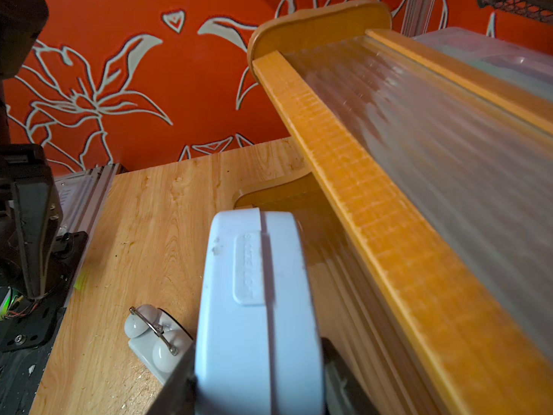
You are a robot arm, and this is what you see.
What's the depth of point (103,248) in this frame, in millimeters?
464 mm
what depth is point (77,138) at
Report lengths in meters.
0.579 m
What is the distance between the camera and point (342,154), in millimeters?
104 mm
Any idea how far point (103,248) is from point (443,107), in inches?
21.4 in
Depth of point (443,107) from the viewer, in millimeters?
126 mm
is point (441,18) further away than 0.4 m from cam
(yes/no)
yes
